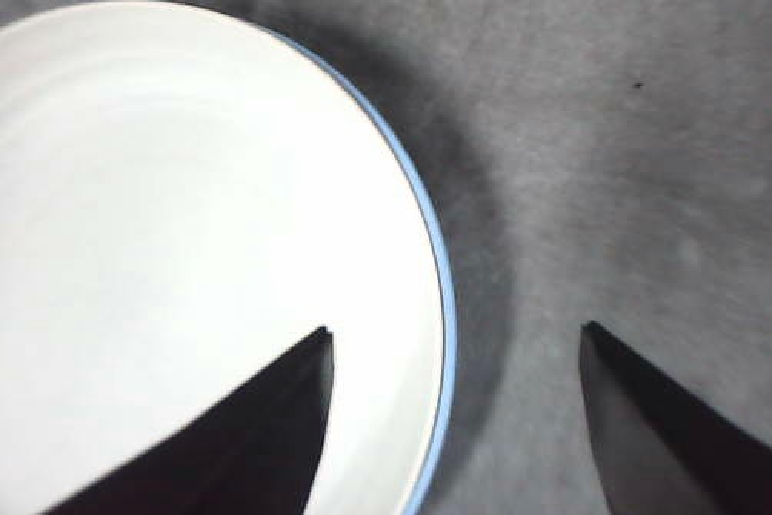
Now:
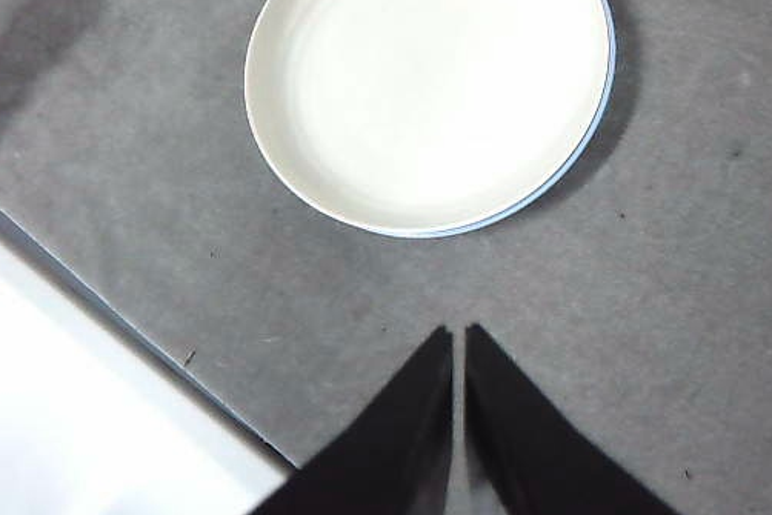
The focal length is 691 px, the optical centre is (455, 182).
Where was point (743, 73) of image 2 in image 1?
[685, 240]
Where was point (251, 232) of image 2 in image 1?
out of view
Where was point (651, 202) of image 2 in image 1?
[572, 511]
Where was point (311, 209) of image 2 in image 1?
out of view
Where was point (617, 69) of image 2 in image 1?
[470, 257]
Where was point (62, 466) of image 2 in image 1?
out of view
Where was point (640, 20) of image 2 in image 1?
[491, 157]
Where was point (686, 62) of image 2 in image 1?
[583, 231]
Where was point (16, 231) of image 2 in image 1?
out of view
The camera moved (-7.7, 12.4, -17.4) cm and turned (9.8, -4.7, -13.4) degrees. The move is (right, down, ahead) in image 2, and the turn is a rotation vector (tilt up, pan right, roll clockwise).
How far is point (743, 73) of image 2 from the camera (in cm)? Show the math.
Match in image 1: (685, 240)
Lens distortion: small
Corrected for the turn = (685, 240) rotated by (-9.8, 4.7, 13.4) degrees = (724, 428)
Parallax in y = 428 - 73 = 355 px
Pixels from centre = 428 - 182 = 246 px
Depth = (focal length × move down - pixels from centre × move ahead) / parallax = (691 × 12.4 - 246 × (-17.4)) / 355 = (8568.4 - (-4280.4)) / 355 = 12848.8 / 355 = 36.2 cm
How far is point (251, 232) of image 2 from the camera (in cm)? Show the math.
Match in image 1: out of view, so can't triangulate
Depth ≈ 41.1 cm
